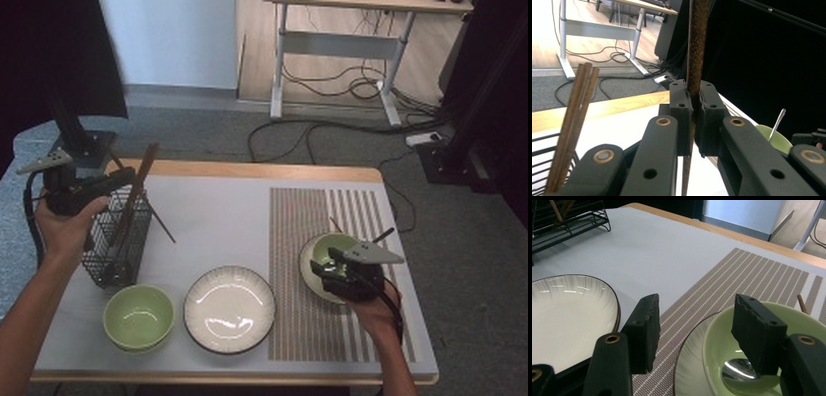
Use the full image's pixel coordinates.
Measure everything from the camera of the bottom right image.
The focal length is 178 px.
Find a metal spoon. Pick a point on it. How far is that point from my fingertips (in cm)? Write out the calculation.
Where the fingertips would meet: at (694, 307), depth ≈ 11.2 cm
Metal spoon: at (740, 369), depth ≈ 17.6 cm
Ahead = object depth - fingertip depth = 17.6 - 11.2 = 6.4 cm
Right of the fingertips ≈ 5.1 cm
Down from the fingertips ≈ 6.5 cm
Total distance = sqrt(ahead^2 + right^2 + down^2) = sqrt(6.4^2 + 5.1^2 + 6.5^2) = 10.5 cm
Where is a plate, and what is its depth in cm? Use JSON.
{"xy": [688, 363], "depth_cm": 18.5}
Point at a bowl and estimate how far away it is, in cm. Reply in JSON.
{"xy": [803, 326], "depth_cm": 16.9}
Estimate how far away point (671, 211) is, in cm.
158.0
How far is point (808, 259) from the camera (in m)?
0.39
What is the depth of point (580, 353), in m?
0.21
